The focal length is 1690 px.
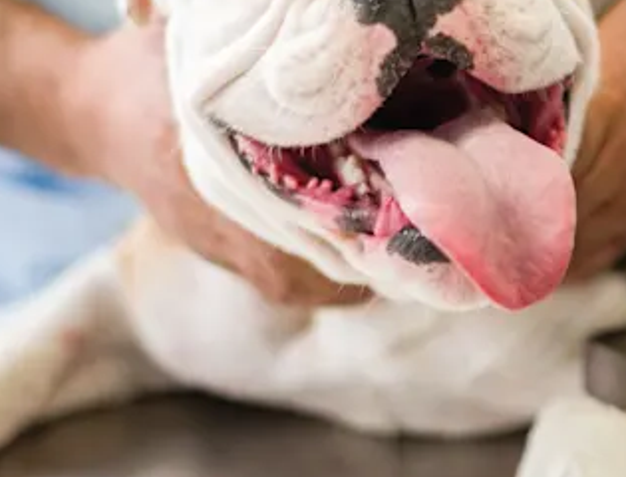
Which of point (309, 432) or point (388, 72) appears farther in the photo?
point (309, 432)

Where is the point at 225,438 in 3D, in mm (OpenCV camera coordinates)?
(-59, 136, 1170)

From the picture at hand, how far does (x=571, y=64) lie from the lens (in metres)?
0.88

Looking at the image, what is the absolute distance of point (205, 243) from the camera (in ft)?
3.59

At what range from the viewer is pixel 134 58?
3.59 ft

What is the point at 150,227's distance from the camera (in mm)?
1236

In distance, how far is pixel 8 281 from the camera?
1.52 metres

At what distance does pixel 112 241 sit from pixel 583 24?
2.10 feet

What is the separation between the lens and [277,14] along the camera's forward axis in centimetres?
90

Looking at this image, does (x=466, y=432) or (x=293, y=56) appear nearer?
(x=293, y=56)

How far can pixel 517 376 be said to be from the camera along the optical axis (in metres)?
1.10

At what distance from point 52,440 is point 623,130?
45cm

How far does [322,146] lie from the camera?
89cm

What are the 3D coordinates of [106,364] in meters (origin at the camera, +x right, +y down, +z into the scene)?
(-0.15, 0.09, 1.22)

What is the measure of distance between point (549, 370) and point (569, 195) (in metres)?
0.28

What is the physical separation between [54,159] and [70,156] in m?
0.03

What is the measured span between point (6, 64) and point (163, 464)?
0.31m

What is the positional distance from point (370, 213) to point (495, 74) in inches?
3.8

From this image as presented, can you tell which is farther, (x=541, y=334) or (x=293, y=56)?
(x=541, y=334)

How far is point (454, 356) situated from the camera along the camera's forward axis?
1099 mm

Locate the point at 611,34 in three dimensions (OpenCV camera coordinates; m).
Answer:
(0.20, -0.14, 1.13)
